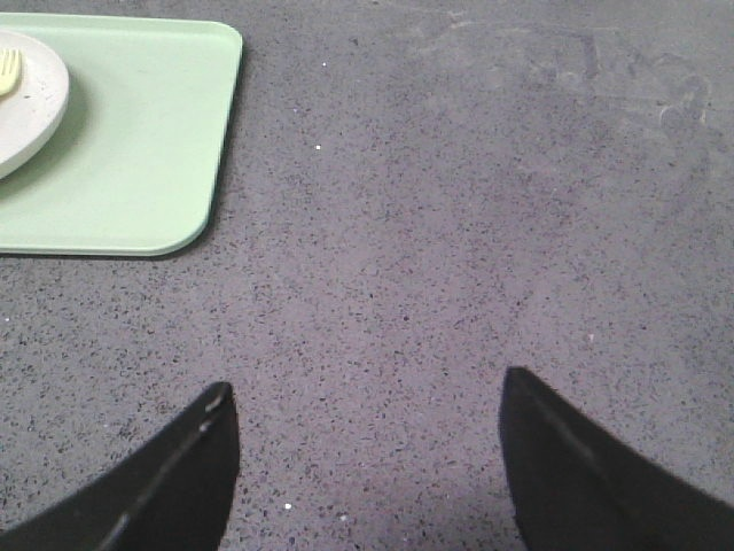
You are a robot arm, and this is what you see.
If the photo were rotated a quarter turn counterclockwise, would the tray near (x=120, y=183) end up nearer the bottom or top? Bottom.
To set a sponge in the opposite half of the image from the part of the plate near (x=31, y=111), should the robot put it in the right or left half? Right.
